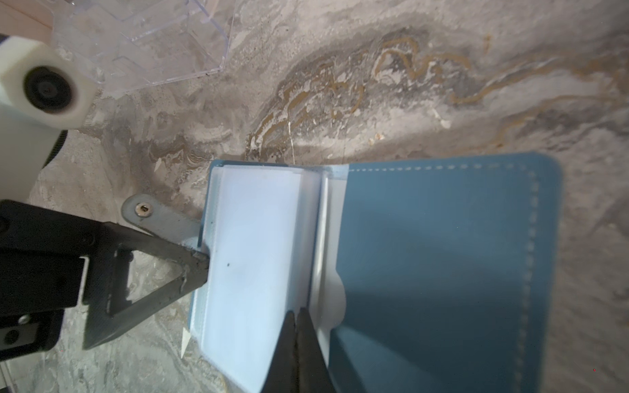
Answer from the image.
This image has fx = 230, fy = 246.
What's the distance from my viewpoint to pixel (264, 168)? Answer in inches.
approx. 4 inches
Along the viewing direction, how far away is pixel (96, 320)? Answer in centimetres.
approx. 12 centimetres
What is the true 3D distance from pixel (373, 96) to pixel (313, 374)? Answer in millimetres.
approx. 105 millimetres
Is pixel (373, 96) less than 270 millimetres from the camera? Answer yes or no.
yes
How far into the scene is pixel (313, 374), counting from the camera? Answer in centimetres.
approx. 6 centimetres
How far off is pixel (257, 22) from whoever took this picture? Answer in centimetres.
approx. 15 centimetres
